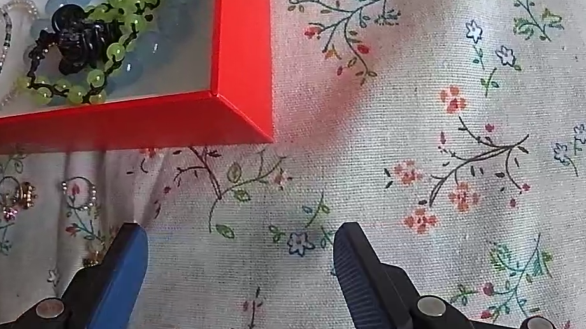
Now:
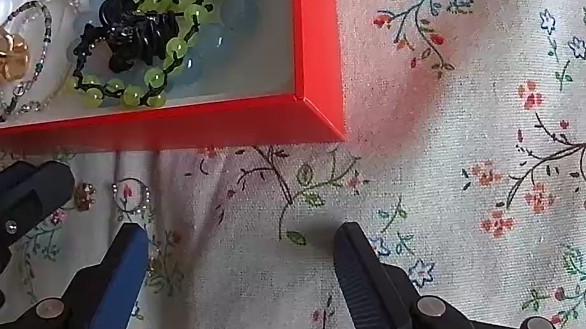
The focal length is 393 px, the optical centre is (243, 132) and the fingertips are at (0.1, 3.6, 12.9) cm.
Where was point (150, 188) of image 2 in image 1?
[97, 186]
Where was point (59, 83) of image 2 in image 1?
[16, 84]
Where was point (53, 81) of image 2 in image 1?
[10, 82]
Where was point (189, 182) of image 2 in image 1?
[131, 179]
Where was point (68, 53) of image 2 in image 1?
[24, 56]
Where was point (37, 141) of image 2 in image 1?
out of view
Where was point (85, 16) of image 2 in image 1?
[41, 23]
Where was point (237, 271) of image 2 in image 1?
[171, 262]
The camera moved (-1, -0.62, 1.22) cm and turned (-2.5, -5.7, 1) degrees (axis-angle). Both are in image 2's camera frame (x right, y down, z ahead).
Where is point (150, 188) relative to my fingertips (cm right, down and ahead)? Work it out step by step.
Same point in image 1: (97, 186)
Lens distortion: too large to triangulate
Estimated depth ≈ 15.7 cm
Right of the camera = (x - centre x) × depth / focal length = (150 - 243) × 15.7 / 393 = -3.7 cm
Down from the camera = (y - centre y) × depth / focal length = (188 - 132) × 15.7 / 393 = 2.2 cm
Offset = (right, down, depth) - fingertips = (-3.7, 2.2, 15.7) - (0.1, 3.6, 12.9) = (-3.8, -1.4, 2.8) cm
Between the fingers? no
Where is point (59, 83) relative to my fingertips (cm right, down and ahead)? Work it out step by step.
Same point in image 1: (16, 84)
Lens distortion: too large to triangulate
Estimated depth ≈ 13.8 cm
Right of the camera ≈ -7.0 cm
Down from the camera ≈ -1.9 cm
Offset = (right, down, depth) - fingertips = (-7.0, -1.9, 13.8) - (0.1, 3.6, 12.9) = (-7.1, -5.5, 0.9) cm
Between the fingers? no
